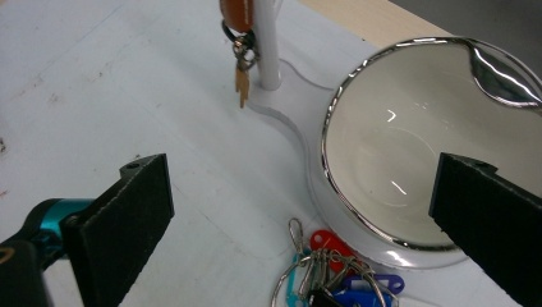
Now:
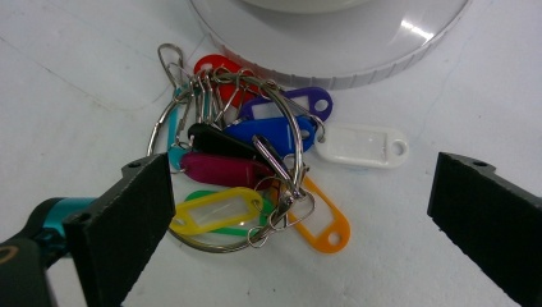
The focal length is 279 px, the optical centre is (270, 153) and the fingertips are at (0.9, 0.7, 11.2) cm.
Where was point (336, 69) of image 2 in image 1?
[410, 265]
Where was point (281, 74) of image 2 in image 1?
[373, 262]
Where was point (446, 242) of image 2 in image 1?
out of view
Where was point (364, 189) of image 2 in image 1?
out of view
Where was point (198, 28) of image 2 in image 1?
[313, 207]
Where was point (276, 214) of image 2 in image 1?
out of view
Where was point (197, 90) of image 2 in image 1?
[315, 260]
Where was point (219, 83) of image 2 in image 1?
[331, 260]
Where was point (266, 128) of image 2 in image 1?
[360, 299]
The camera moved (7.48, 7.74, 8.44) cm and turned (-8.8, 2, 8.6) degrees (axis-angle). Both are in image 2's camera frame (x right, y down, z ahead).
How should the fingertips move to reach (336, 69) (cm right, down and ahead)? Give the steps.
In image 1: (410, 265)
Lens distortion: small
With the camera's turn undone = (410, 265) rotated by (8.8, -2, -8.6) degrees = (404, 197)
Parallax in y = 197 - 69 = 128 px
Pixels from centre = 197 - 153 = 44 px
Depth = (focal length * move down - pixels from centre * move ahead) / parallax = (279 * 7.74 - 44 * 8.44) / 128 = (2159.46 - 371.36) / 128 = 1788.1 / 128 = 14.0 cm
Right of the camera = (x - centre x) * depth / focal length = (336 - 270) * 14.0 / 279 = 3.3 cm
Down from the camera = (y - centre y) * depth / focal length = (69 - 153) * 14.0 / 279 = -4.2 cm
Offset = (right, down, depth) - fingertips = (3.3, -4.2, 14.0) - (0.9, 0.7, 11.2) = (2.4, -4.9, 2.8) cm
Would the fingertips close on that exact spot? no
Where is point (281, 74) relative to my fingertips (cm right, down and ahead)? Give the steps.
In image 1: (373, 262)
Lens distortion: small
With the camera's turn undone = (373, 262) rotated by (8.8, -2, -8.6) degrees = (369, 199)
Parallax in y = 199 - 74 = 125 px
Pixels from centre = 199 - 153 = 46 px
Depth = (focal length * move down - pixels from centre * move ahead) / parallax = (279 * 7.74 - 46 * 8.44) / 125 = (2159.46 - 388.24) / 125 = 1771.22 / 125 = 14.2 cm
Right of the camera = (x - centre x) * depth / focal length = (281 - 270) * 14.2 / 279 = 0.6 cm
Down from the camera = (y - centre y) * depth / focal length = (74 - 153) * 14.2 / 279 = -4.0 cm
Offset = (right, down, depth) - fingertips = (0.6, -4.0, 14.2) - (0.9, 0.7, 11.2) = (-0.3, -4.7, 3.0) cm
Would the fingertips close on that exact spot? no
